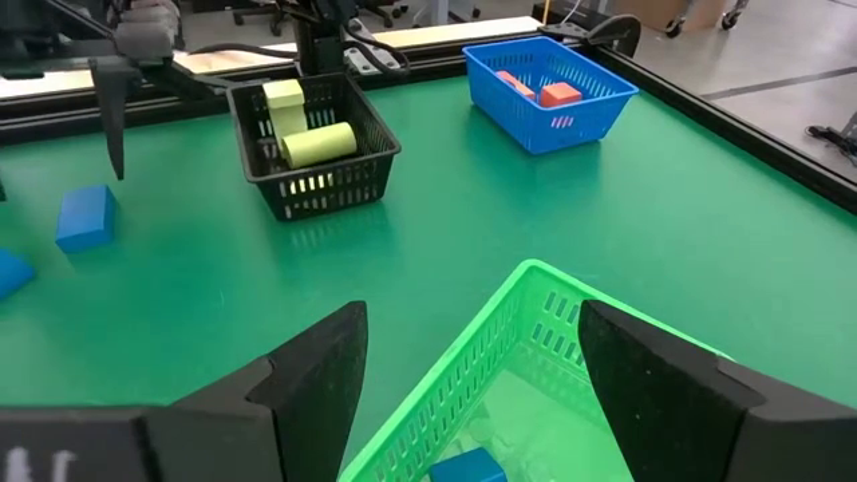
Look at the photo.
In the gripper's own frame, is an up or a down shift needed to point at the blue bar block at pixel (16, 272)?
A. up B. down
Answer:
B
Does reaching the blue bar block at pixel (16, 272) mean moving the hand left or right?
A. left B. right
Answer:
A
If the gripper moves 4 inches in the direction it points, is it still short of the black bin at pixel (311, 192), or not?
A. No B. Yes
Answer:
B
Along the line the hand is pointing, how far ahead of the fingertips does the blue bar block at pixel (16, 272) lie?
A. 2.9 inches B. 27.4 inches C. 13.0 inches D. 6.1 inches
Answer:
D
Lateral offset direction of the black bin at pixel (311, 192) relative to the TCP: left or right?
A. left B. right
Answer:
A
